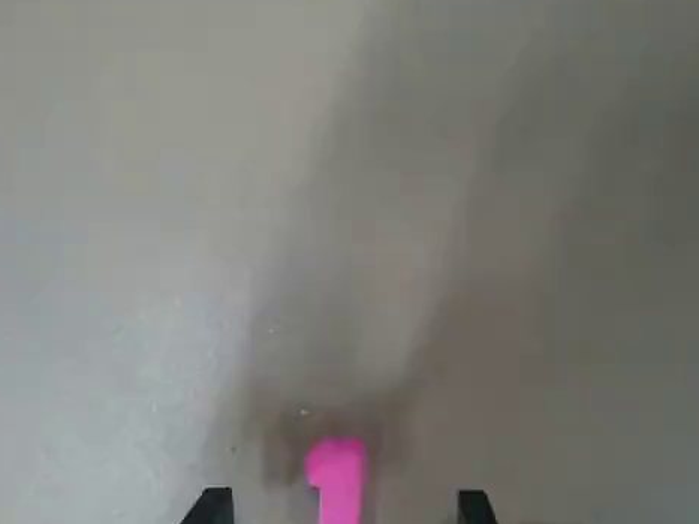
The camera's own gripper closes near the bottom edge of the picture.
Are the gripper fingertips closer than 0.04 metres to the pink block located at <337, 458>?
yes
